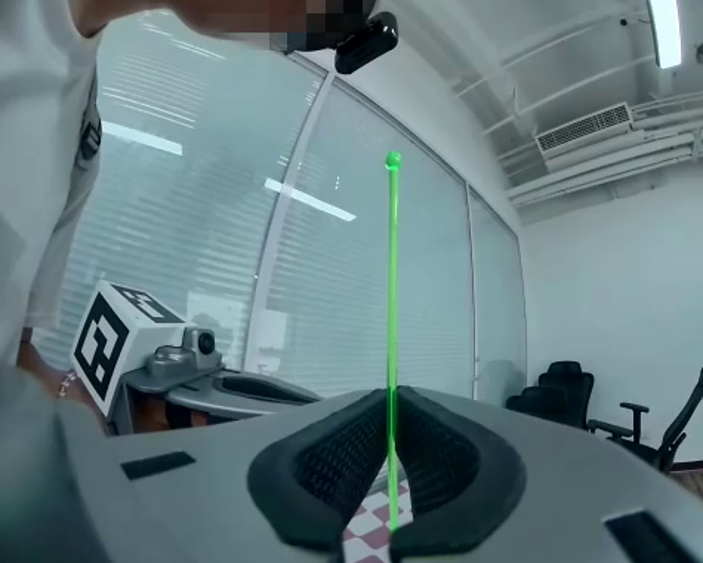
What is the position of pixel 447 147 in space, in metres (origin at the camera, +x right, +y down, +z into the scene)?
(0.632, -0.936, 1.304)

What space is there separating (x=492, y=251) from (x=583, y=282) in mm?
1157

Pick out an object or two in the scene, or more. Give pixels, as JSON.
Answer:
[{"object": "thin green star stick", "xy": [392, 289]}]

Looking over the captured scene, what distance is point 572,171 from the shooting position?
4.118ft

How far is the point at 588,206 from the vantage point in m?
1.43

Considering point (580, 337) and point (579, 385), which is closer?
point (579, 385)

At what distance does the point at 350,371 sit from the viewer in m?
0.68

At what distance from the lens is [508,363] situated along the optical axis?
1.32m

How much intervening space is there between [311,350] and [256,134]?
2.273 ft

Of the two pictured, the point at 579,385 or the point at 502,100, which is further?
the point at 502,100

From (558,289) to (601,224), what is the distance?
32.03 inches

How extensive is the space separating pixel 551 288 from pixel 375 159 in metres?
2.12

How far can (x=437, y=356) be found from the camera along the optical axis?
0.91m

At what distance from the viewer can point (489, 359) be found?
1.17 m

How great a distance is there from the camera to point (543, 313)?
1687mm

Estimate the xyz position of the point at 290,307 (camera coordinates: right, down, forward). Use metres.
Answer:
(-0.167, 0.071, 0.619)

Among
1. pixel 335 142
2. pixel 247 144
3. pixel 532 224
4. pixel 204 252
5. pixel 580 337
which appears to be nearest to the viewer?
pixel 204 252

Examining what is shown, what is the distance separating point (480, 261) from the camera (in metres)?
1.27
